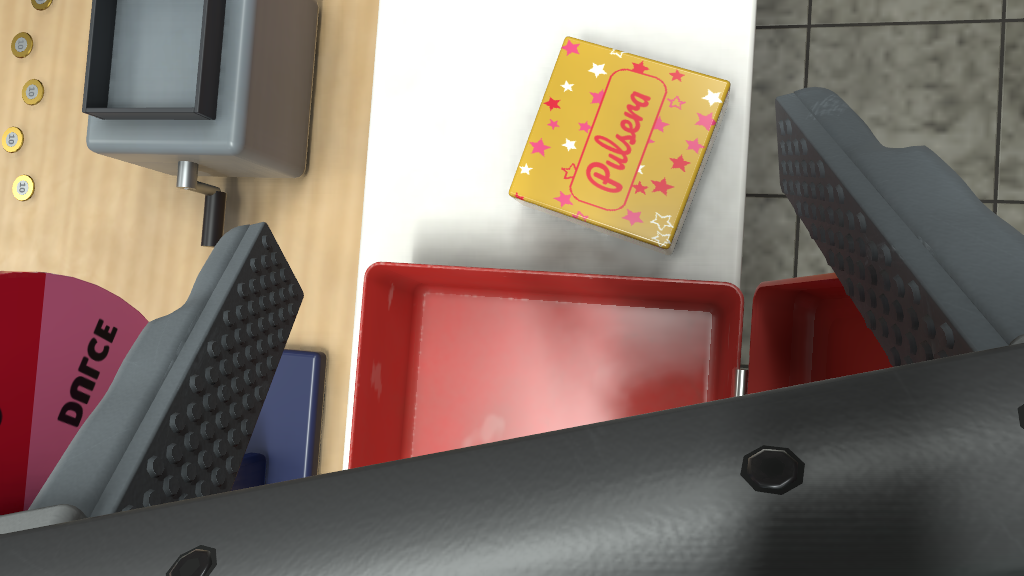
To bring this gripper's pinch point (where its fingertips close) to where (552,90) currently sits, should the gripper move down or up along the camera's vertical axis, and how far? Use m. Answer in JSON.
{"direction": "up", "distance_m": 0.075}

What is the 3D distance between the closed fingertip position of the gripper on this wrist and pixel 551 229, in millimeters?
224

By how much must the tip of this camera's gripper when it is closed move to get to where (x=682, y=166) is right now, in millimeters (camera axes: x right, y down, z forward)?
(75, -37, 179)

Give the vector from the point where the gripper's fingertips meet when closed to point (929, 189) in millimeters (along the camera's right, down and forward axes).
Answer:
(56, 4, -50)

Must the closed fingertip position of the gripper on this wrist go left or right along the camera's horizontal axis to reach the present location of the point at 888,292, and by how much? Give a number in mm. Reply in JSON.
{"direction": "right", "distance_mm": 50}

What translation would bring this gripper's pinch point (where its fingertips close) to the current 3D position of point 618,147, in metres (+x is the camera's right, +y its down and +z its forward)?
(0.047, -0.047, 0.187)

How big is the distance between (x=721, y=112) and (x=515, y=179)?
9.8cm

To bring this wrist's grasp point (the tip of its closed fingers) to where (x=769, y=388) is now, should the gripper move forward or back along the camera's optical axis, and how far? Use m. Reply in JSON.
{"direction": "forward", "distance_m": 0.140}

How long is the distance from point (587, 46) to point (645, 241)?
3.75 inches

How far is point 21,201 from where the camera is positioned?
76.5 centimetres

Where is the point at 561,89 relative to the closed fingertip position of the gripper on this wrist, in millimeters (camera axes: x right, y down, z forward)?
(22, -75, 195)

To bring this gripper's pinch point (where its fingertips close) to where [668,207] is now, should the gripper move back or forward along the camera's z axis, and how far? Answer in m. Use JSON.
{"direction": "forward", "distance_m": 0.180}

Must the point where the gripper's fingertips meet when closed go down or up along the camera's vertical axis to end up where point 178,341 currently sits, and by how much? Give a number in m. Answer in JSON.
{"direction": "down", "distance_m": 0.026}

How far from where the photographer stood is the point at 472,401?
376 mm

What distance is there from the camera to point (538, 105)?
0.38 meters

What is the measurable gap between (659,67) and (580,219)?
77 millimetres

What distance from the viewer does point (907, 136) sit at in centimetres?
137.0

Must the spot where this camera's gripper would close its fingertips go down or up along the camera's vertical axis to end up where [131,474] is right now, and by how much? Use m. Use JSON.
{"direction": "down", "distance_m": 0.042}

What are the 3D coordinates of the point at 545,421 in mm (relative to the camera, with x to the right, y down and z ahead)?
(17, 66, 366)

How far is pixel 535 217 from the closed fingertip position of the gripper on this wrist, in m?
0.23
